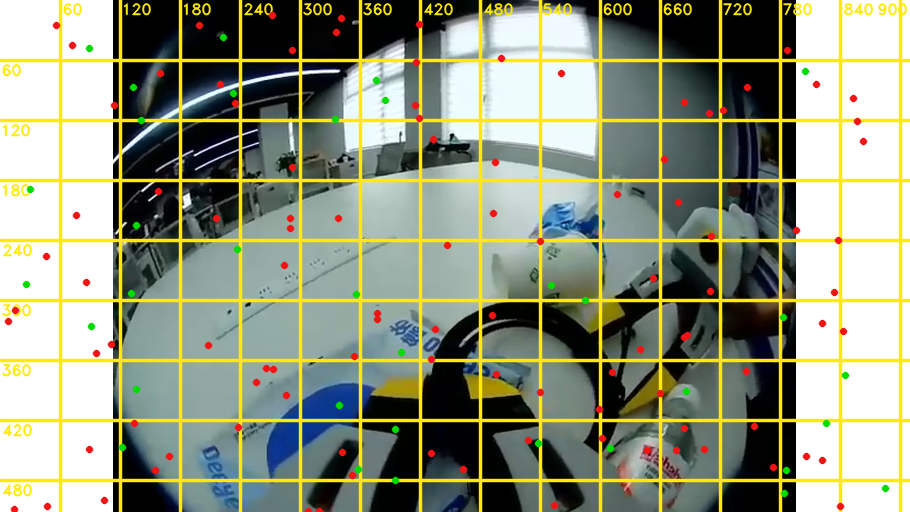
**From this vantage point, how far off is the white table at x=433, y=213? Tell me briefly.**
The depth is 43.2 centimetres.

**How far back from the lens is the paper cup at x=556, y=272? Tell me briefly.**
About 16.2 centimetres.

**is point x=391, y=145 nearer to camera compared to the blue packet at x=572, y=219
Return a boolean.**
false

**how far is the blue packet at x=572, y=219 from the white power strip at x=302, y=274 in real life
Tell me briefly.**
About 36.0 centimetres apart.

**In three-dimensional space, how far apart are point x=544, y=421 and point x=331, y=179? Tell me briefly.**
283.5 centimetres

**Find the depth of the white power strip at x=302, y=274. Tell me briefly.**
About 25.3 centimetres.

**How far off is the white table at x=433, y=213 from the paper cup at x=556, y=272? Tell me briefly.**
31.4 centimetres or so.

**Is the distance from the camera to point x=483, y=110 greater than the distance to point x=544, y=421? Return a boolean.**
true

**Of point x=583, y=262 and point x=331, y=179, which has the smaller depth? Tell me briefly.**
Closer: point x=583, y=262

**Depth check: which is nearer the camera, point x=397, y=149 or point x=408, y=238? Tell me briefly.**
Point x=408, y=238 is closer.

